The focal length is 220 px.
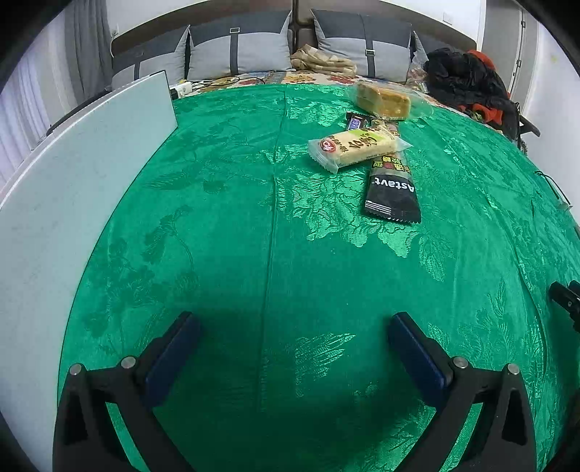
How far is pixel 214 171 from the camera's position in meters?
0.196

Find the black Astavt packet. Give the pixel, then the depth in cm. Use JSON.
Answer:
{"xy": [392, 185], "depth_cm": 16.2}

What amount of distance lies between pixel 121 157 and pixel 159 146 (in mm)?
84

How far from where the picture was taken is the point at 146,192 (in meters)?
0.183

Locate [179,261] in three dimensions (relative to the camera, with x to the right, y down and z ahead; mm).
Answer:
(-75, 9, 136)

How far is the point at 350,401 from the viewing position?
0.088 meters

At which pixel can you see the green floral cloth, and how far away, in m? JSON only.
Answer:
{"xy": [225, 255], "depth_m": 0.140}

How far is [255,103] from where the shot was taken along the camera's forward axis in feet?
1.049

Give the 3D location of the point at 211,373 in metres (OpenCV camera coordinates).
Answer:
(-0.042, 0.064, 0.097)

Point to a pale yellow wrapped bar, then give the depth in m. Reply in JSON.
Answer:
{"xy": [357, 145], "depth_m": 0.175}

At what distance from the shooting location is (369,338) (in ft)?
0.351

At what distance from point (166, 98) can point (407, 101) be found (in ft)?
1.184

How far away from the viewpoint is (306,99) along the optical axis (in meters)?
0.331

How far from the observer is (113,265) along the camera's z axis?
0.437ft

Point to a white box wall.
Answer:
(72,174)

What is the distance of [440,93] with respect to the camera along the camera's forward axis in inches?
29.15

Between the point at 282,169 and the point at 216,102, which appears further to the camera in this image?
the point at 216,102

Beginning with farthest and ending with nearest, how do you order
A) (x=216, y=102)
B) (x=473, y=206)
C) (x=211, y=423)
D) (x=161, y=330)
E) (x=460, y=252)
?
(x=216, y=102) > (x=473, y=206) > (x=460, y=252) > (x=161, y=330) > (x=211, y=423)

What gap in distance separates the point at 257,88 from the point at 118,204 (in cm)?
38.1

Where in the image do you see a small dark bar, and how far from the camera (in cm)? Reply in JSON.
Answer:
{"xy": [356, 122], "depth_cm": 22.5}

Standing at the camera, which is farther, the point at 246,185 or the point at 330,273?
the point at 246,185

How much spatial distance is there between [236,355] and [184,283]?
5.6 cm
